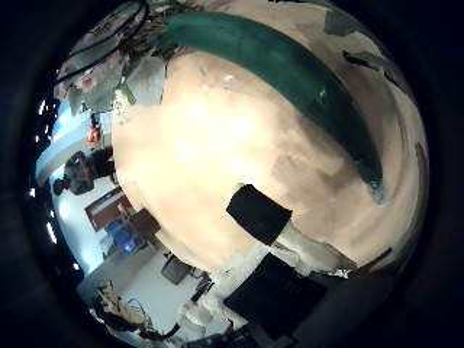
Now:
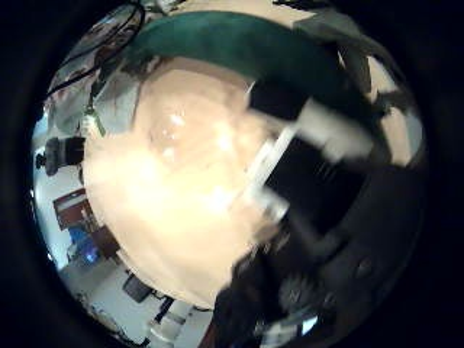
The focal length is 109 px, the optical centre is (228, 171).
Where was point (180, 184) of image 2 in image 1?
[244, 102]
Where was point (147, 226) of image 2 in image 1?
[196, 179]
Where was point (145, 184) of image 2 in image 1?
[197, 122]
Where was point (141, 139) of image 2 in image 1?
[189, 79]
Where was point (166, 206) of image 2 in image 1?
[225, 137]
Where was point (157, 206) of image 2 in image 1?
[213, 143]
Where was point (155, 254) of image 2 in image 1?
[204, 216]
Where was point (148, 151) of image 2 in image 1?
[200, 85]
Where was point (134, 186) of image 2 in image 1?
[181, 133]
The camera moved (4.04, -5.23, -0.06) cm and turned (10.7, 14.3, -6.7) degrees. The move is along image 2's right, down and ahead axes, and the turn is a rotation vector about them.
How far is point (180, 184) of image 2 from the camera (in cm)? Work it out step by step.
Match in image 1: (244, 102)
Lens distortion: too large to triangulate
Estimated depth ~ 9.2 cm
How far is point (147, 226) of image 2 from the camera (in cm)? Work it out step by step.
Match in image 1: (196, 179)
Lens distortion: too large to triangulate
Estimated depth ~ 12.6 cm
